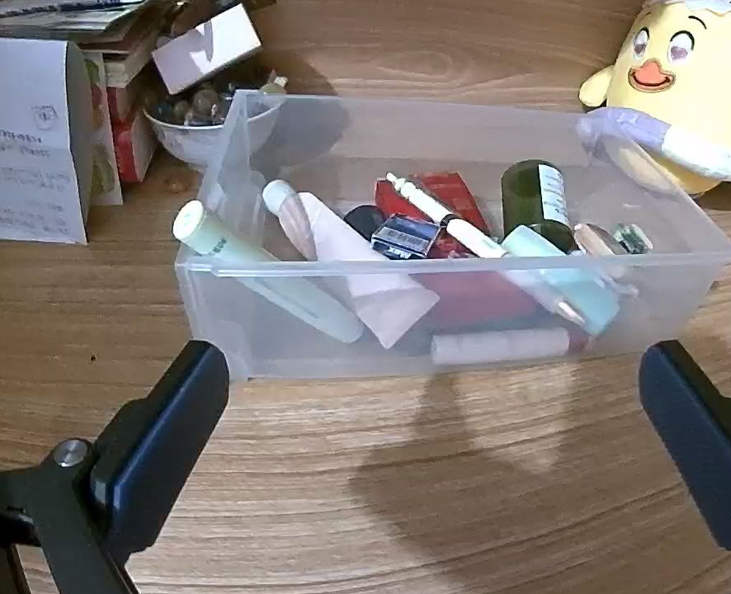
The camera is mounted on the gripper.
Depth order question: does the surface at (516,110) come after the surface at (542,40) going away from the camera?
No
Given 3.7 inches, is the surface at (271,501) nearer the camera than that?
No
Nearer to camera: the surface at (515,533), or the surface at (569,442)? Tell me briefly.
The surface at (515,533), it seems.
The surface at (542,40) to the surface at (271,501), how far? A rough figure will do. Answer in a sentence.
It's about 17 inches.
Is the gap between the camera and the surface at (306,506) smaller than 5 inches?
No
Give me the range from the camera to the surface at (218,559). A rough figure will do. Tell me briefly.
Estimated at 7 inches.
